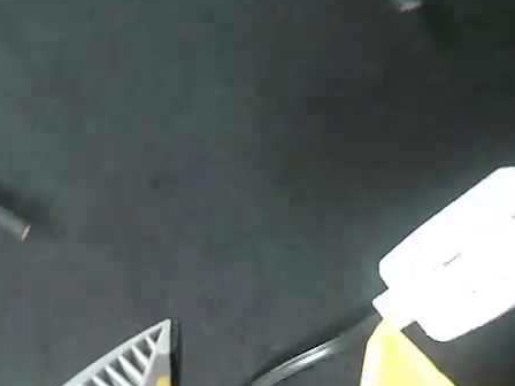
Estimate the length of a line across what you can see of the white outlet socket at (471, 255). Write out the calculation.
Real span ≈ 3.8 cm
Edge pixels: (439, 212), (511, 309)
Span in the image = sqrt((511 - 439)^2 + (309 - 212)^2) = 121 px
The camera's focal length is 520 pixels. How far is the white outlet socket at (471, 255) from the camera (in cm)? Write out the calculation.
Distance = focal length * real span / span in the image = 520 * 3.8 / 121 = 16.3 cm
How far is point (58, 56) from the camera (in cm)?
18.9
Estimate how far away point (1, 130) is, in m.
0.199
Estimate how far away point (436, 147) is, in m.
0.166
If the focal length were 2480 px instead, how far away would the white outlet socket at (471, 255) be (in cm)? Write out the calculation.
Distance = focal length * real span / span in the image = 2480 * 3.8 / 121 = 77.9 cm
